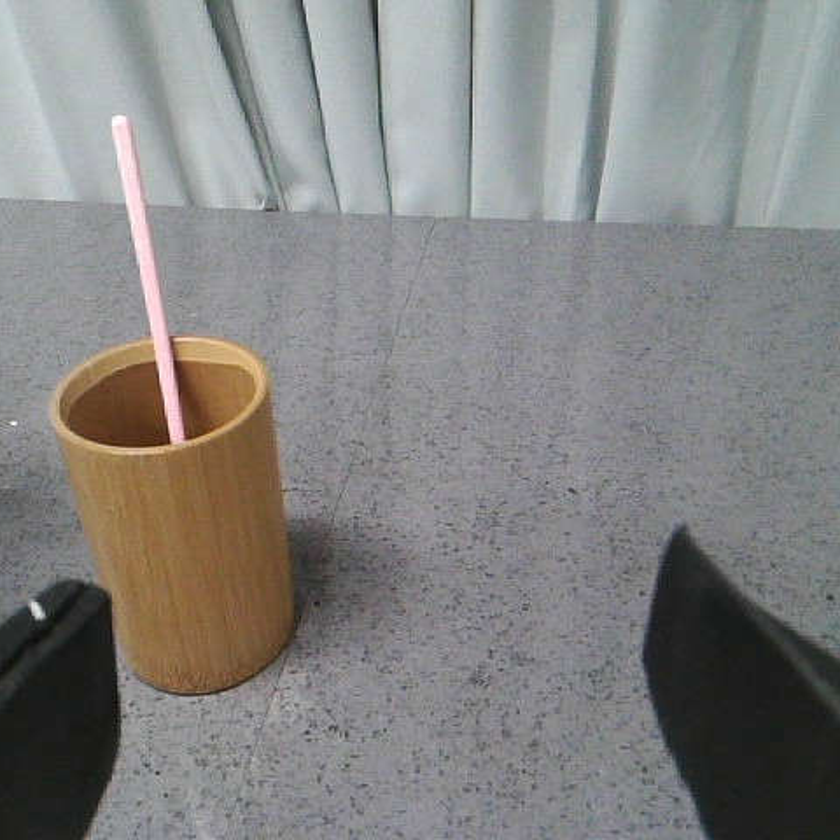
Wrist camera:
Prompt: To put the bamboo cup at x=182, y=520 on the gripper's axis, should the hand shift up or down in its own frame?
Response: It's down in the gripper's frame.

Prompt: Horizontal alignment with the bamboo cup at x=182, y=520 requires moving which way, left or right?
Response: My answer: left.

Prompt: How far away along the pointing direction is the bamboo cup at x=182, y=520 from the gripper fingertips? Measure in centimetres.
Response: Around 18.0 centimetres to go.

